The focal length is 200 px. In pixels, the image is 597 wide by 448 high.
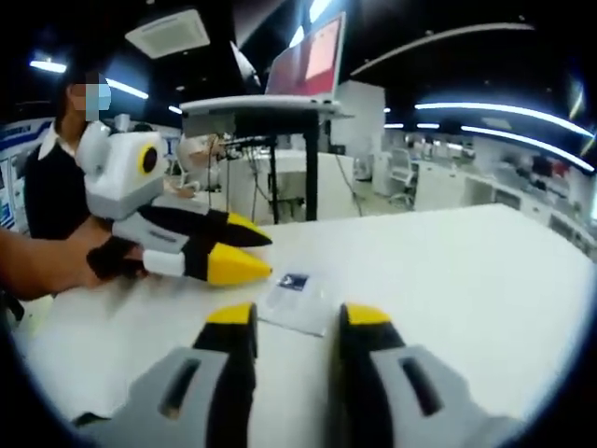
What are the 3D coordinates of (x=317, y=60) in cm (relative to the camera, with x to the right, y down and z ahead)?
(4.2, -33.9, 31.1)

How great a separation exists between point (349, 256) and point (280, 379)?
141 millimetres

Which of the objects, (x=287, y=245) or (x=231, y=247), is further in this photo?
(x=287, y=245)

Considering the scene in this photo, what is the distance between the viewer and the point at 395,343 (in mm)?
62

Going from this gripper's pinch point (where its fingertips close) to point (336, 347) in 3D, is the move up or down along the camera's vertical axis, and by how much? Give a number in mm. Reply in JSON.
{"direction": "down", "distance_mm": 20}

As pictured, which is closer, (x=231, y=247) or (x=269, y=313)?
(x=269, y=313)

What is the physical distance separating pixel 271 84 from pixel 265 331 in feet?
2.08

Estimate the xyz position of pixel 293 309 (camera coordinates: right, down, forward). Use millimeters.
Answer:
(-3, 63, 129)

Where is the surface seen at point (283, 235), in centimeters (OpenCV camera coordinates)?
(-1.8, 1.8, 24.0)

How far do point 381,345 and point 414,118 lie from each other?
18.400ft

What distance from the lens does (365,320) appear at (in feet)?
0.28

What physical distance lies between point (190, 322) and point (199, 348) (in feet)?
0.20

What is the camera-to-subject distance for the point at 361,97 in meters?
3.59

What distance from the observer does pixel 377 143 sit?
3.37m

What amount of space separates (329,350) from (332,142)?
13.928 ft

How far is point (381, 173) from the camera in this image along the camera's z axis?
3.13 meters

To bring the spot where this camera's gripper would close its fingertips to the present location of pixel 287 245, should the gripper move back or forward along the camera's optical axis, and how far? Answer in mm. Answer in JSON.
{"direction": "forward", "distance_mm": 88}

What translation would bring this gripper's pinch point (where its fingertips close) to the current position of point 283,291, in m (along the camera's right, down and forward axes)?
(-0.023, 0.000, 0.019)

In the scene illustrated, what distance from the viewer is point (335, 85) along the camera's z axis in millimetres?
278

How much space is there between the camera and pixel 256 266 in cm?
15.0

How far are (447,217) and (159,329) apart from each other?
44.7cm

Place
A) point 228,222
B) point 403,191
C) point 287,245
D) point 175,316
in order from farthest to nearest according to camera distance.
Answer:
point 403,191 > point 287,245 > point 228,222 > point 175,316

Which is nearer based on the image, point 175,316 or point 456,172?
point 175,316

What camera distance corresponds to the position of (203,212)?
173 millimetres

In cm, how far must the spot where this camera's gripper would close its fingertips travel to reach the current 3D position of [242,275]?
5.9

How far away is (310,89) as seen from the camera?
0.34m

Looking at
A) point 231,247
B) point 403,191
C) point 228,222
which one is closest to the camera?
point 231,247
